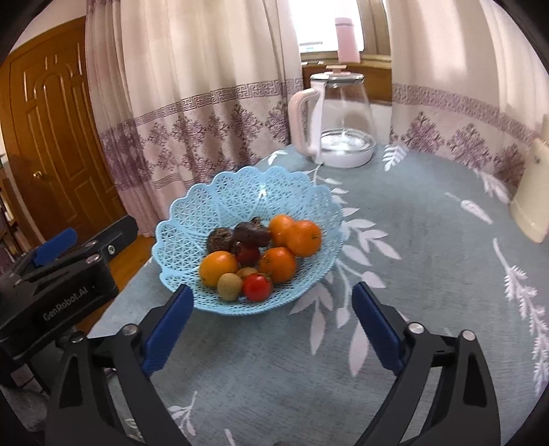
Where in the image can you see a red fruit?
(256, 286)

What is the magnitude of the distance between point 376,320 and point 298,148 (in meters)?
0.360

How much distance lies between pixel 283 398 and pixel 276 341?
5.7 centimetres

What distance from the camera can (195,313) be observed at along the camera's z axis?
20.3 centimetres

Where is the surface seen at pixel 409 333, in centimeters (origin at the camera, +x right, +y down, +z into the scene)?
(5.5, 4.3, 6.3)

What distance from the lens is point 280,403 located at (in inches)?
5.05

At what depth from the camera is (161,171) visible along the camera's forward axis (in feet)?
3.553

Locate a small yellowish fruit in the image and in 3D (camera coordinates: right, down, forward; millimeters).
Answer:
(229,286), at (-41, 57, 192)

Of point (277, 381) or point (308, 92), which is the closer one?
point (277, 381)

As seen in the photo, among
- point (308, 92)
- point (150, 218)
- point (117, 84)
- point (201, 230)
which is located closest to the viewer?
point (201, 230)

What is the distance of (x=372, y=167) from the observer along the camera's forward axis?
1.273 ft

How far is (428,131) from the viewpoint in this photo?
415 millimetres

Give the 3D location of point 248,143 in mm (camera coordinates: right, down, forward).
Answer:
(-83, -290, 696)

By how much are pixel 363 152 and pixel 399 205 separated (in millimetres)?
154

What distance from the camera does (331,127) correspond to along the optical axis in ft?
1.297

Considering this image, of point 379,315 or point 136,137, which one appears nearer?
point 379,315

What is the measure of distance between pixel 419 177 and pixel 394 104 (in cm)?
22.0

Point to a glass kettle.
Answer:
(338, 120)

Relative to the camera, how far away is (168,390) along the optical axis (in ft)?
0.450

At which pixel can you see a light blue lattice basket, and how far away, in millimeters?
(205, 191), 294 millimeters

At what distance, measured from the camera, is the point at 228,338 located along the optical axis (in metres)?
0.181
